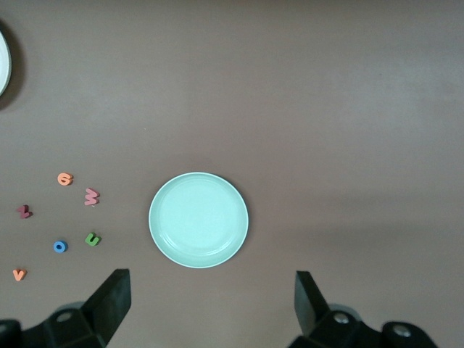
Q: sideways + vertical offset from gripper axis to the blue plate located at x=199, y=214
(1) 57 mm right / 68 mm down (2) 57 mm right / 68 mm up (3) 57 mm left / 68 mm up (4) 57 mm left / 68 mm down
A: (4) 57 mm left / 68 mm down
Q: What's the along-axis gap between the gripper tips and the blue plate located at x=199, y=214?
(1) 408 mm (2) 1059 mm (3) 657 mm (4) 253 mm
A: (1) 408 mm
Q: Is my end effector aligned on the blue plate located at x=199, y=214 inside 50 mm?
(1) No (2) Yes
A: (1) No
